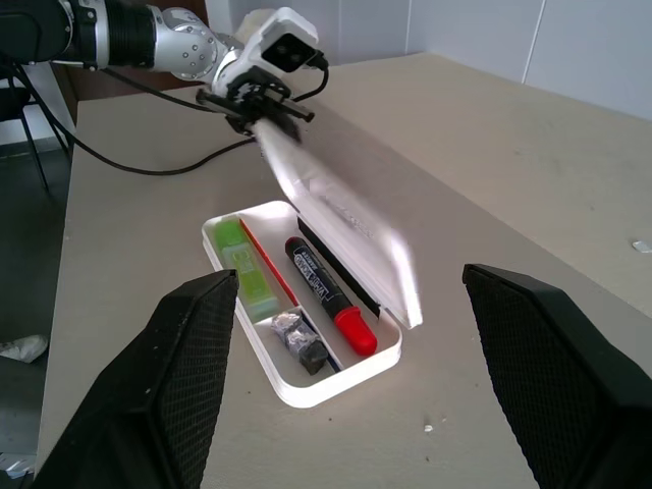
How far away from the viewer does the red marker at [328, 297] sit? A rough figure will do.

0.28 m

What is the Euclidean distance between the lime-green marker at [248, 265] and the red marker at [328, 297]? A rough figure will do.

0.07 m

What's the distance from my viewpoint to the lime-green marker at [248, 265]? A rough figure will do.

0.32 m

